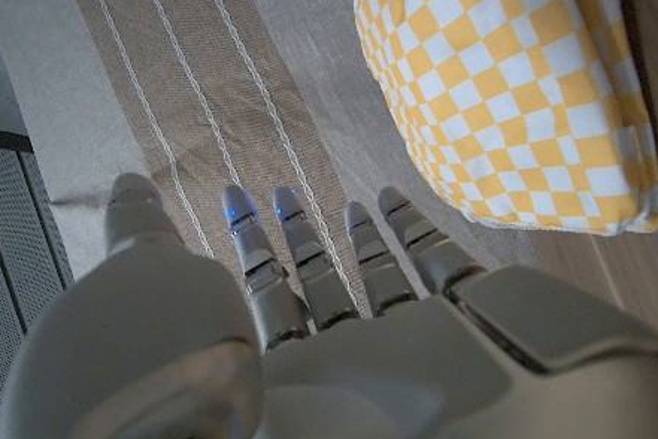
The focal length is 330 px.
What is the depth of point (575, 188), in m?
0.23
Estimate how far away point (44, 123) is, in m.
0.72
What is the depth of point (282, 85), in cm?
57.0
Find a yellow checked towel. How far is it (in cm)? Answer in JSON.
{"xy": [493, 36], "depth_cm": 21.8}
